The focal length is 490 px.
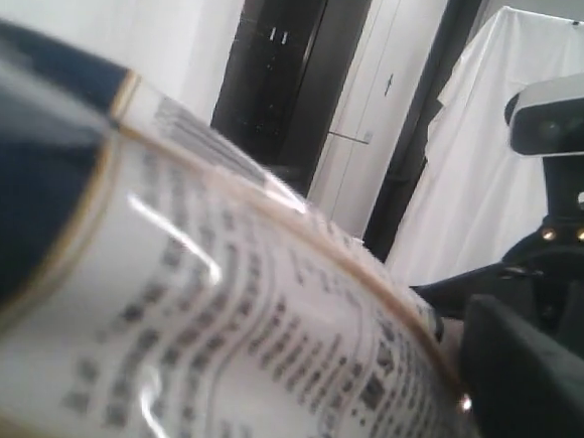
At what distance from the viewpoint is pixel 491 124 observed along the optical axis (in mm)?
2140

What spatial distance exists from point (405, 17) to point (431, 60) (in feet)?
3.424

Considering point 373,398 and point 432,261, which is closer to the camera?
point 373,398

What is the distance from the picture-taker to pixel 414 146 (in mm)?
3942

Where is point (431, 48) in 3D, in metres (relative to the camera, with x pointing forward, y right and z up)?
(3.526, 1.006, 1.228)

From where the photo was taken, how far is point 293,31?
235.9 centimetres

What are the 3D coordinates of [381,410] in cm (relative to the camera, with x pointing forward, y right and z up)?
(9.2, 1.6, -3.5)

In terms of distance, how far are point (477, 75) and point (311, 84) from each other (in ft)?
2.491

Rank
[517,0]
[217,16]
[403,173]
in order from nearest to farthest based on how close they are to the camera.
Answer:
[217,16] → [517,0] → [403,173]

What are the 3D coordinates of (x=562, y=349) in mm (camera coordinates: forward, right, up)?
(90, 48, -23)

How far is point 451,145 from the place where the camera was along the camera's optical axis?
7.186 ft

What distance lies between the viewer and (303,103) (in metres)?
2.402

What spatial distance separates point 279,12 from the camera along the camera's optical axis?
7.745ft

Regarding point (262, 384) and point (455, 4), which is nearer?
point (262, 384)

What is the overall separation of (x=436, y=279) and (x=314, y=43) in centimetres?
124.7

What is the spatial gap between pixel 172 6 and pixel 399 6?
217.9 centimetres

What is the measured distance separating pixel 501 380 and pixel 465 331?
1.8cm

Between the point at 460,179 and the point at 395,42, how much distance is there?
959 millimetres

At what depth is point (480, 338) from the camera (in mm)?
106

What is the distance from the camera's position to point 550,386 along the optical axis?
0.080 meters

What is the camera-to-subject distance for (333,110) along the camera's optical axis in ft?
7.755

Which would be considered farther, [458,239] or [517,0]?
[517,0]

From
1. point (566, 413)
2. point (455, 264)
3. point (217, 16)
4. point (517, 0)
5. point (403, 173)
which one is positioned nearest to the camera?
point (566, 413)
